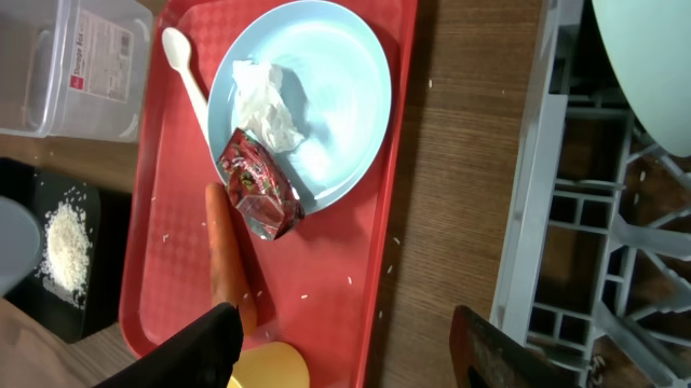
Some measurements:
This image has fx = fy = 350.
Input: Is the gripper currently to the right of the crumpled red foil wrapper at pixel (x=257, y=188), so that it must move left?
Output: Yep
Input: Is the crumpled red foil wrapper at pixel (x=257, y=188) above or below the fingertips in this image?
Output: Above
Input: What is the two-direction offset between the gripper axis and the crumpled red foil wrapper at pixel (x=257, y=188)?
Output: Left 7.3 cm and down 4.9 cm
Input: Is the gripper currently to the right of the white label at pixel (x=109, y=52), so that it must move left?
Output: Yep
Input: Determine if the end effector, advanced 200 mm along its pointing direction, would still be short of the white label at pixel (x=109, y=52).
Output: Yep
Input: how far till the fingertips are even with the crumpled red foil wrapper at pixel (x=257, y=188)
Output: Approx. 20.1 cm
